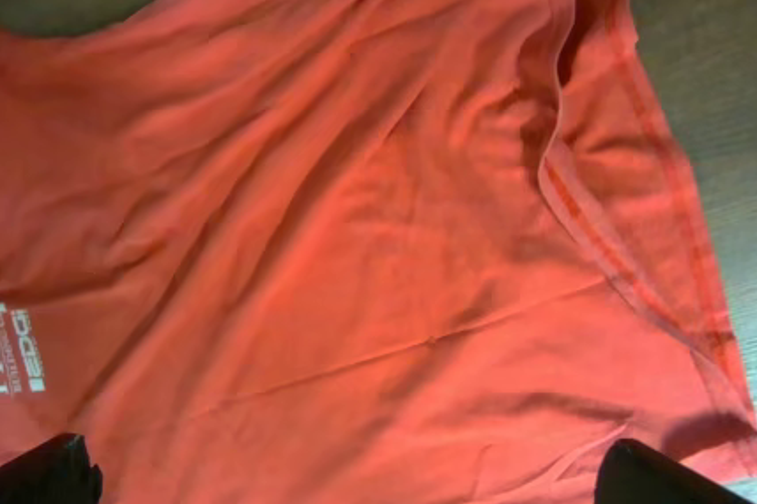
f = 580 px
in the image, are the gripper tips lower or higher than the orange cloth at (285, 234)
Lower
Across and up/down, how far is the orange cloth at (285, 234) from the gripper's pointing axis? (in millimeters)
Left by 44 mm / down by 85 mm
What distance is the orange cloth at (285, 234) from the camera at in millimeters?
~410 mm
